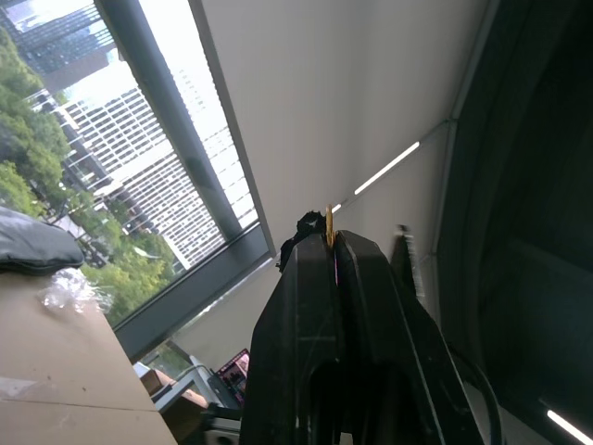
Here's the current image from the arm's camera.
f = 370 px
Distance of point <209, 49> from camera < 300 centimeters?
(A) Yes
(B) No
A
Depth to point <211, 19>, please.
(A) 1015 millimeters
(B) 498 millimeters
A
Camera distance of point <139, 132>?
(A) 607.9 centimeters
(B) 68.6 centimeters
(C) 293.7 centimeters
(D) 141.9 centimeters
D
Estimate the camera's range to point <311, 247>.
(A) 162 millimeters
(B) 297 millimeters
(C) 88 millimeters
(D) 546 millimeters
C
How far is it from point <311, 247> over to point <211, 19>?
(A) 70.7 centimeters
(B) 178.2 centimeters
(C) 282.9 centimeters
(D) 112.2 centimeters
D
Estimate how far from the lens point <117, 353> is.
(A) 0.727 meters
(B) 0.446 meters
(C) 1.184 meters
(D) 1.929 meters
A
